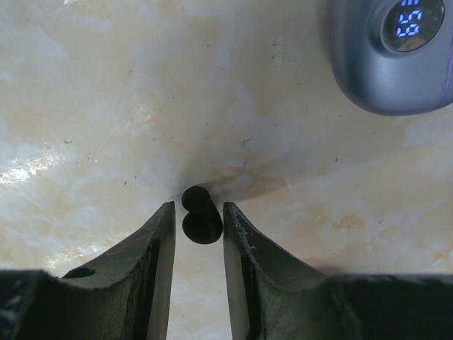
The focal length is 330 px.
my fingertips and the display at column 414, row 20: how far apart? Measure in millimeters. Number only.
104
